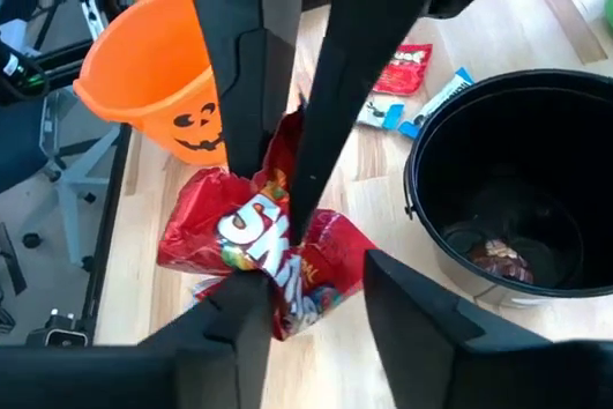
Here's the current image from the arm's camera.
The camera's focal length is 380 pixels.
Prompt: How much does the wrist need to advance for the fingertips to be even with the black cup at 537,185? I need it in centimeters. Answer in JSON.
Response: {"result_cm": 20.2}

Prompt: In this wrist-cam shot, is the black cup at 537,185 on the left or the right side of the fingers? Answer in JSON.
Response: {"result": "right"}

